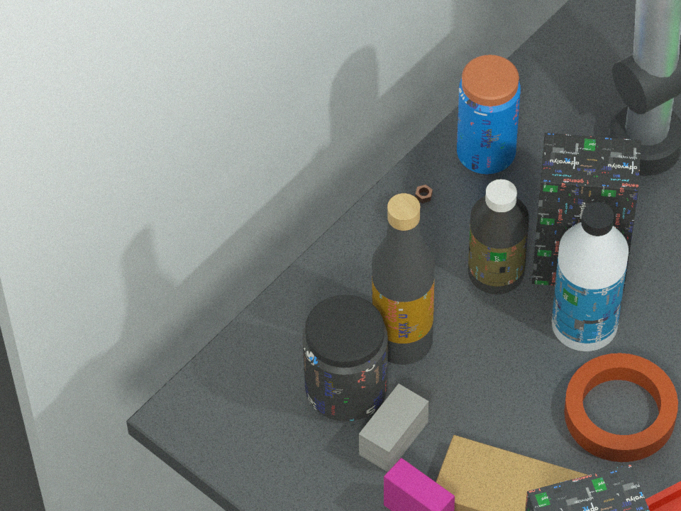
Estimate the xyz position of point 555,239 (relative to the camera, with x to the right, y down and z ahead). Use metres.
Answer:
(0.211, -0.016, 2.441)

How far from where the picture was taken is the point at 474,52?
297.3cm

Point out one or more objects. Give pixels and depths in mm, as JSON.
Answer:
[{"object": "box", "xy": [582, 185], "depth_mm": 2361}]

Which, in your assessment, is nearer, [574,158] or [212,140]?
[574,158]

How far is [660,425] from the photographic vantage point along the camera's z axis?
239.1 centimetres

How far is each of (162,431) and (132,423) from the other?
3.2 centimetres

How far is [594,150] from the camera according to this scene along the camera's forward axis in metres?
2.383

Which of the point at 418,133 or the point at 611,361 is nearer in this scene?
the point at 611,361

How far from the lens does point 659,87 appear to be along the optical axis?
8.107ft

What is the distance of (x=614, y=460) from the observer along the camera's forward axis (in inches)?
94.33

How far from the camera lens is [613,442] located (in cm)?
238.1

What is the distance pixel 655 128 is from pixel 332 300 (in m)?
0.408

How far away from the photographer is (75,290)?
251.3 cm

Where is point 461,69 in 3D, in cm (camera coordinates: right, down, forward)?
(14.4, -22.2, 296.8)

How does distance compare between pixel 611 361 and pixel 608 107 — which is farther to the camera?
pixel 608 107

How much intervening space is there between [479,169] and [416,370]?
0.804 ft

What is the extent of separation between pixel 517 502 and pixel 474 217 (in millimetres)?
285

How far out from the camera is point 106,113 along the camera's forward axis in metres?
2.359
